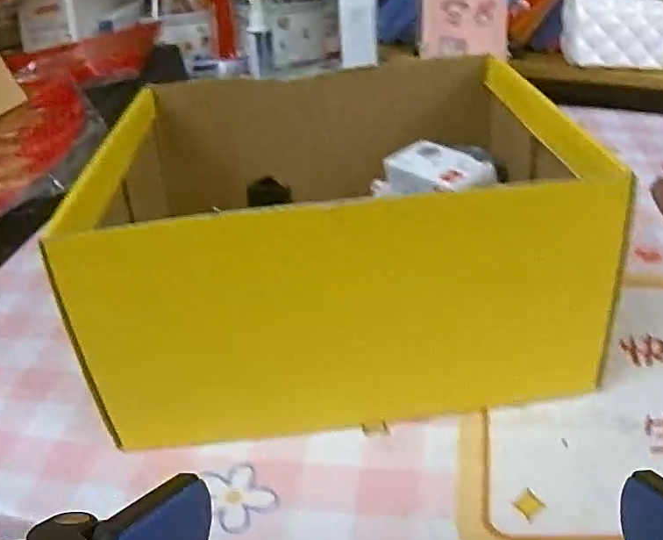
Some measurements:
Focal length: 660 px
Q1. Find the real distance, not the image one, between pixel <243, 395> and pixel <224, 303>. Give it in centimetres. Reply in plain English.
A1. Pixel <224, 303> lies at a distance from pixel <243, 395> of about 4.9 centimeters.

Q2. How much further from the lens than the box at <338, 277> is pixel <45, 169>, in centimetres? Reply in plain English. If something is missing from the image, reply can't see it.
A2. Pixel <45, 169> is more remote from the camera than the box at <338, 277> by 32.5 centimeters.

